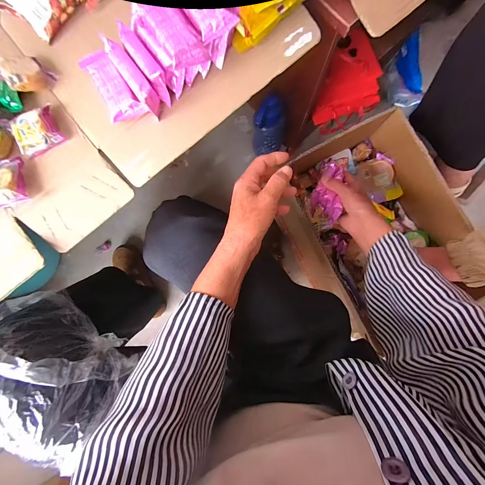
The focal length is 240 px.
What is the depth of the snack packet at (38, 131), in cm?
31.0
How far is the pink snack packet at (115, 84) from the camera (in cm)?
30.8
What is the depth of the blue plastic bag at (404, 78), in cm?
69.8
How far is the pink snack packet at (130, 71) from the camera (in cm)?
28.9
